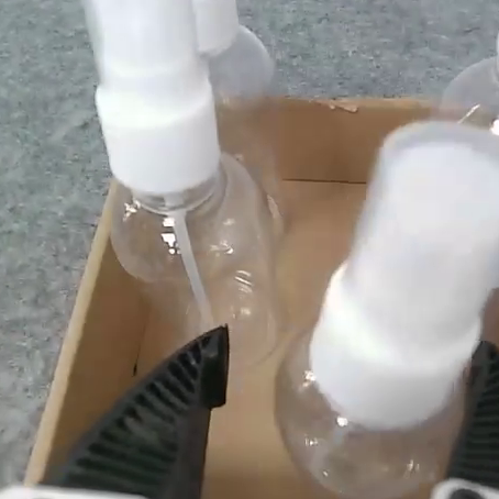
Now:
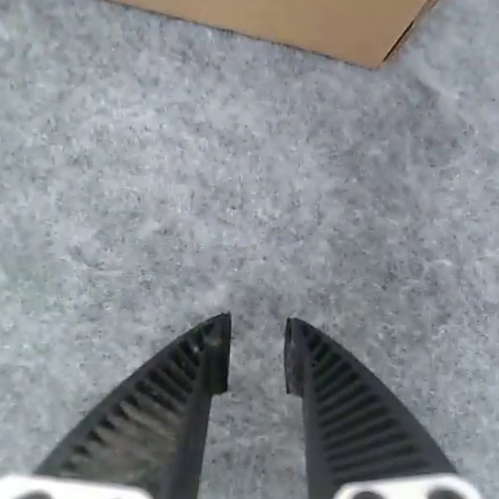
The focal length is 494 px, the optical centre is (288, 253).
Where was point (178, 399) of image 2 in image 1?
on the gripper
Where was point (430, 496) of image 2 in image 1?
on the gripper
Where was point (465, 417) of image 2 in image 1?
out of view
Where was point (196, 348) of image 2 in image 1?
on the gripper
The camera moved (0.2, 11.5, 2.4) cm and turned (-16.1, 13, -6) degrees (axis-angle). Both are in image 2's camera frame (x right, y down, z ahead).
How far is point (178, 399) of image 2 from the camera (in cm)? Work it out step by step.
In image 1: it moves with the camera, so can't triangulate
Depth by eye ≈ 9.8 cm
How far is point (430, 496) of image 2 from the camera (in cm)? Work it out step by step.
In image 1: it moves with the camera, so can't triangulate
Depth by eye ≈ 7.7 cm
